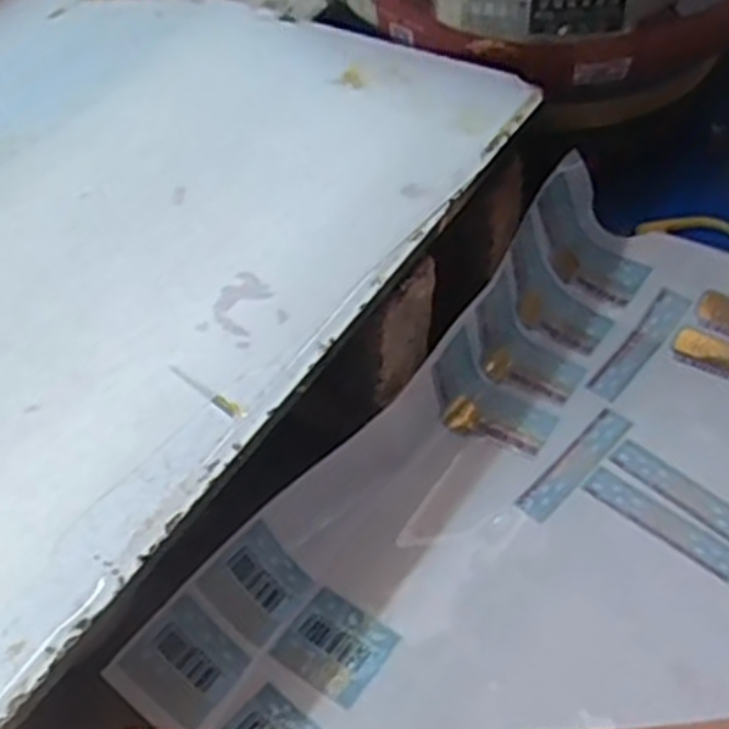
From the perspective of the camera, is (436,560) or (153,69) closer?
(436,560)

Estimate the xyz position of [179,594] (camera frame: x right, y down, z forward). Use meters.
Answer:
(-0.086, 0.107, 0.425)

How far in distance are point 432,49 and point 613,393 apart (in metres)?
0.209

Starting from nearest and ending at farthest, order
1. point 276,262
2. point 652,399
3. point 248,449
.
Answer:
point 248,449 < point 276,262 < point 652,399

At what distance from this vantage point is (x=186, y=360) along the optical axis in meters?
0.386

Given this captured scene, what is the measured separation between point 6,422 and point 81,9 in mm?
314

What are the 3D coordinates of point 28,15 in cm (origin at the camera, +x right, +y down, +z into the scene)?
(-20.7, -21.4, 58.3)

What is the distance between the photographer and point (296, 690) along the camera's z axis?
421mm

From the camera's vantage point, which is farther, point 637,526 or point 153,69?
point 153,69

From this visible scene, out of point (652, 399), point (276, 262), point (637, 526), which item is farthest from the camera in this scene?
point (652, 399)

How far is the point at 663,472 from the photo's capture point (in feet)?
1.595

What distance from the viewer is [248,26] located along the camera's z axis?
0.544 m

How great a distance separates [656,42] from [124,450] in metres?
0.330

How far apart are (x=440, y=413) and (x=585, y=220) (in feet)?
0.530

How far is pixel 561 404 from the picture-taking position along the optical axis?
51.9 centimetres

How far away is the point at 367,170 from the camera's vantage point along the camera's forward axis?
450 mm

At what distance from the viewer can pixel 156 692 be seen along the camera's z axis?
41.1cm

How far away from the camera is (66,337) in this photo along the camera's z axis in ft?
1.317

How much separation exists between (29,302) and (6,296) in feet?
0.044

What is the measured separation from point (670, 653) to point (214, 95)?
1.175 feet

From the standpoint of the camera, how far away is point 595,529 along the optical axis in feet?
1.530

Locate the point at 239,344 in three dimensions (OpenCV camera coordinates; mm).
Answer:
(-52, -8, 389)
